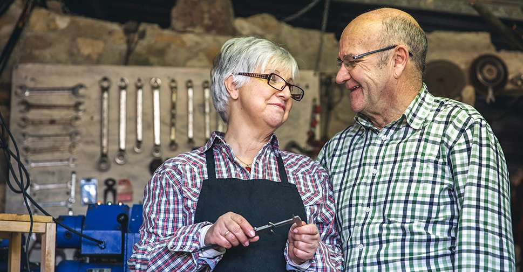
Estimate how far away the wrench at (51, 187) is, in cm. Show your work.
Edge pixels: (31, 187), (71, 185)
Real size across the line of sight ~ 31.0 cm
Size in pixels = sqrt((71 - 31)**2 + (187 - 185)**2) = 40 px
Focal length ~ 520 px
Distance from the camera = focal length * real size / size in pixels = 520 * 31.0 / 40 = 403.0 cm
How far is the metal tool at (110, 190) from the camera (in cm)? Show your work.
Edge pixels: (113, 178), (113, 203)
Real size across the line of sight ~ 19.4 cm
Size in pixels = 203 - 178 = 25 px
Distance from the camera = focal length * real size / size in pixels = 520 * 19.4 / 25 = 403.5 cm
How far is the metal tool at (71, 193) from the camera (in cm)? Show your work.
Edge pixels: (75, 171), (69, 215)
Real size across the line of sight ~ 34.1 cm
Size in pixels = sqrt((75 - 69)**2 + (215 - 171)**2) = 44 px
Distance from the camera = focal length * real size / size in pixels = 520 * 34.1 / 44 = 403.0 cm
